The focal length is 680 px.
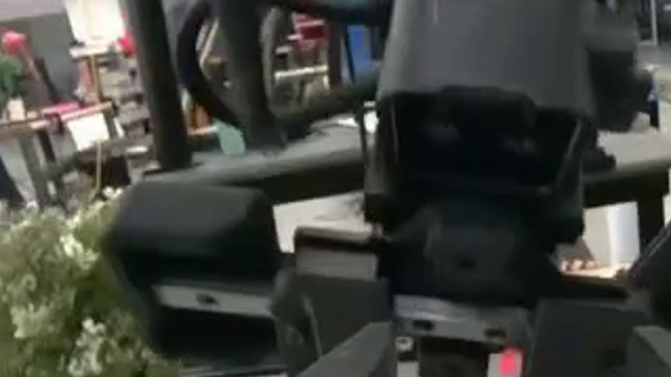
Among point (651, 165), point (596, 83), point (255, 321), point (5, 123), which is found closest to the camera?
point (596, 83)

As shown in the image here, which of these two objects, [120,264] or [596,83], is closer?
[596,83]

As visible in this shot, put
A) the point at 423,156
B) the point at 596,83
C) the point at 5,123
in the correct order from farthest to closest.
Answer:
the point at 5,123 → the point at 423,156 → the point at 596,83

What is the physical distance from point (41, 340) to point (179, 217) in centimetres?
31.5

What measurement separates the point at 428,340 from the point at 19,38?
460.6 cm

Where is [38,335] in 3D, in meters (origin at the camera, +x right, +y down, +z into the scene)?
(-0.177, 0.091, 0.445)

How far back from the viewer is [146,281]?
0.19 metres

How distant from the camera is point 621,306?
0.15 metres

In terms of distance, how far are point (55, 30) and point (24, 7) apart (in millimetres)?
194

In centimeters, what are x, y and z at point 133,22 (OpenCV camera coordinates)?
(-25.2, -21.1, 94.6)

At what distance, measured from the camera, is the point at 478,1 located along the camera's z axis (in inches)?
5.84

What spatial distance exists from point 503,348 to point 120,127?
4.51 metres

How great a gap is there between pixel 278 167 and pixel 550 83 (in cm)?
79.5

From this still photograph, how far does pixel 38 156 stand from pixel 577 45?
4427 millimetres

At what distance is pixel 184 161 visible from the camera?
972mm

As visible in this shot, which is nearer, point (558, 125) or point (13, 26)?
point (558, 125)

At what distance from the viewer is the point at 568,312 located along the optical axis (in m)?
0.15

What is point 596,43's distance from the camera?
0.14 metres

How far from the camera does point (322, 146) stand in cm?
94.0

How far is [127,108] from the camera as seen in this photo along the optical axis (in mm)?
4479

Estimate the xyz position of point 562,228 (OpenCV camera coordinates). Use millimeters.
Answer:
(59, 10, 171)

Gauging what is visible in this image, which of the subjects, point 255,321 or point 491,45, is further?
point 255,321

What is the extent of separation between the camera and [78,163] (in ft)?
13.97
